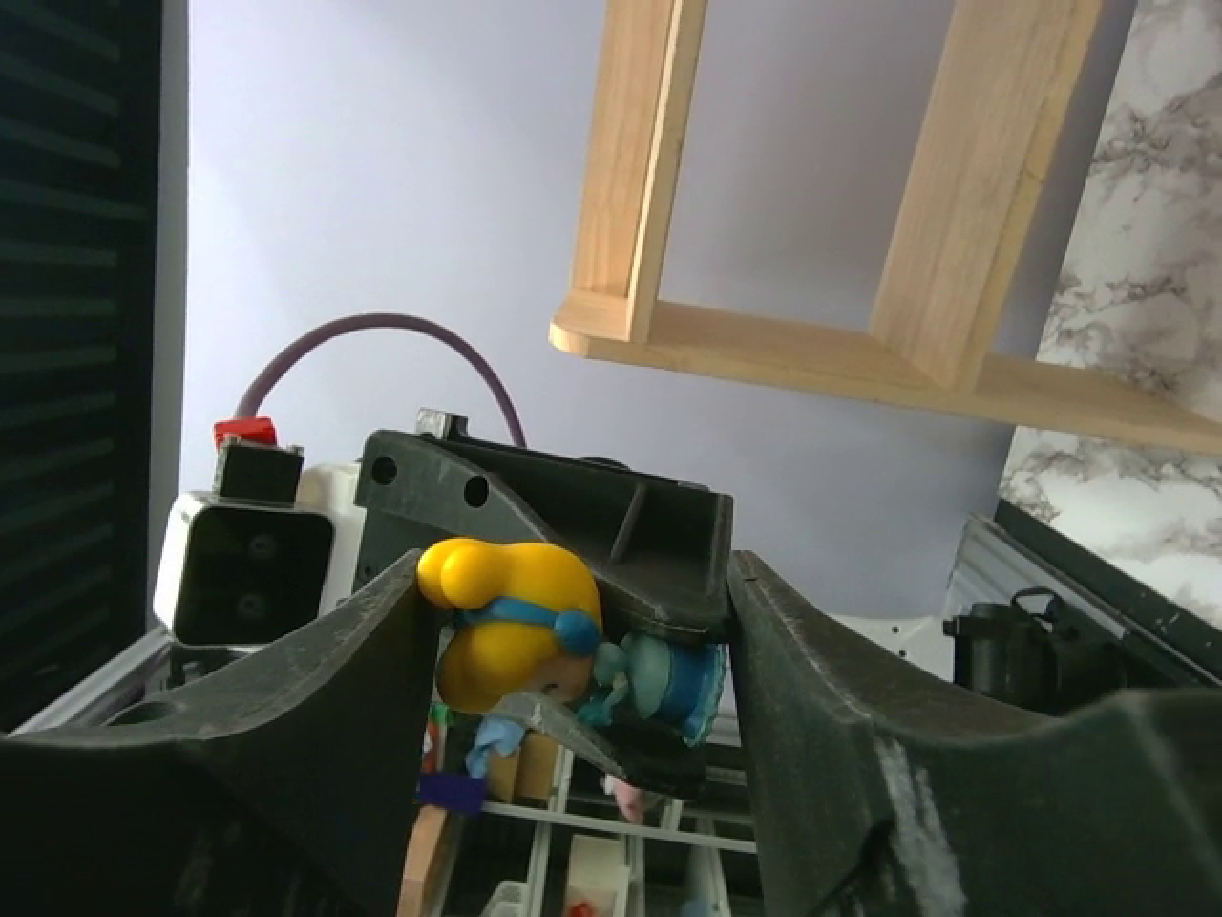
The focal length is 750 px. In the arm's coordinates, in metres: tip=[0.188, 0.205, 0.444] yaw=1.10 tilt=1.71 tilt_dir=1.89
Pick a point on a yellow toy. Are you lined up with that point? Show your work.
Yellow toy: at (527, 621)
Going straight down, the gripper lands at: (608, 565)
Error right in the image ≈ -0.006 m
Error up in the image ≈ -0.023 m
Image right, in the arm's axes = (cos(yaw), sin(yaw)) = (cos(1.10), sin(1.10)) = (0.454, 0.891)
Image up, in the arm's axes = (-sin(yaw), cos(yaw)) = (-0.891, 0.454)
Move = error right × image right + error up × image up = -0.006 × (0.454, 0.891) + (-0.023) × (-0.891, 0.454) = (0.018, -0.016) m
Goal = tip + move = (0.188, 0.205) + (0.018, -0.016) = (0.206, 0.189) m
Distance to move = √(0.018² + (-0.016)²) = 0.024 m
Lined up (within 0.02 m)? 0.024 ≥ 0.02, so no
